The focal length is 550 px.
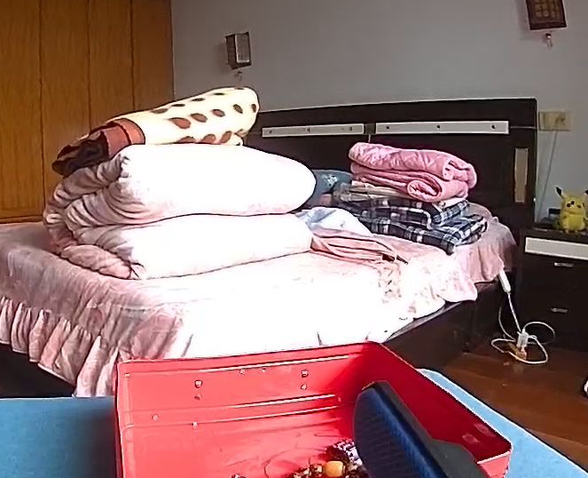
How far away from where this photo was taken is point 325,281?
137.3 centimetres

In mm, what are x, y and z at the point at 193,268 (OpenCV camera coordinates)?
(-241, 72, 1305)

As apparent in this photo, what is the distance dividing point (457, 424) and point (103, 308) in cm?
96.2

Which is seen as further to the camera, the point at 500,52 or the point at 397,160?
the point at 500,52

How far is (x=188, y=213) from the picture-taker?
4.322 ft

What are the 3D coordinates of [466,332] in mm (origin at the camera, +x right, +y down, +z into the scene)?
(683, 351, 2031)

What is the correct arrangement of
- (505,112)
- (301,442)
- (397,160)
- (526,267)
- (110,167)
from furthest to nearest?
(505,112) → (526,267) → (397,160) → (110,167) → (301,442)

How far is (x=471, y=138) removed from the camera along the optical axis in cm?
262.6

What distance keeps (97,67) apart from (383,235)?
265.6cm

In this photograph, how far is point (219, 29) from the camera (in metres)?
3.72

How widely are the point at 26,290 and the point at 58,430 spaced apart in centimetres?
117.0

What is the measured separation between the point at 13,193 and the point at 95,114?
83.5 cm

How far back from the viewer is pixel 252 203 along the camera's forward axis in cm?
146.2

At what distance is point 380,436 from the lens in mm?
102

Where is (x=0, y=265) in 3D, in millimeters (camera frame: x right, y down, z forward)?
(-956, 91, 1608)

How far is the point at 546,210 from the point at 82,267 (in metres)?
2.12

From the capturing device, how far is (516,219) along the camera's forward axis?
2500 mm

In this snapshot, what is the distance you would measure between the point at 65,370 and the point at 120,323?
0.794ft

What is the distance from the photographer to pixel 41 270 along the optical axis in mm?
1408

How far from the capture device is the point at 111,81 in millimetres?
3686

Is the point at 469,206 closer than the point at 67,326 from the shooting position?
No

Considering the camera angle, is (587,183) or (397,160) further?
(587,183)

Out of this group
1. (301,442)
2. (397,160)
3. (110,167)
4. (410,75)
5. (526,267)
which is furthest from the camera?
(410,75)
